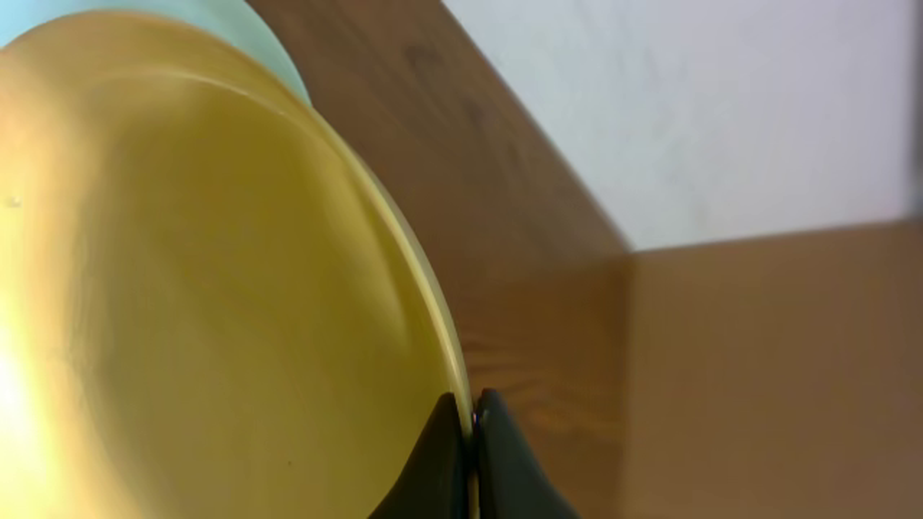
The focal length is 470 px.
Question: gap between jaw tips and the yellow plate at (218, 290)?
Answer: 81 millimeters.

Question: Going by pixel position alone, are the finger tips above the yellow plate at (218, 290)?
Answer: No.

